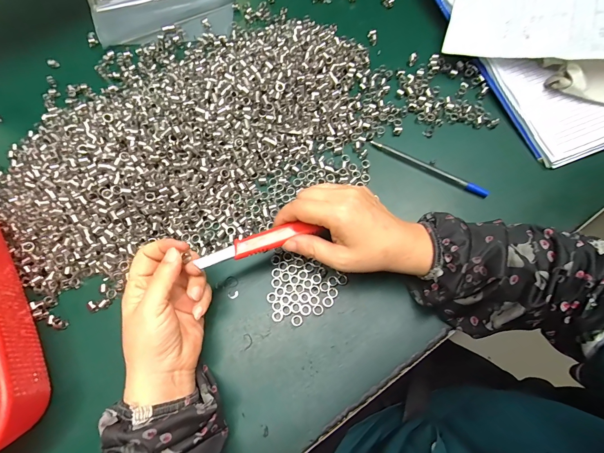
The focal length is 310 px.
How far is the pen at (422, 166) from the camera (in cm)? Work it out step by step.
Opposite edges: (370, 142), (488, 195)
Physical size across the line of sight ≈ 15.1 cm
Size in pixels = sqrt((488 - 370)^2 + (195 - 142)^2) = 129 px
Depth = focal length * physical size / size in pixels = 310 * 15.1 / 129 = 36.3 cm
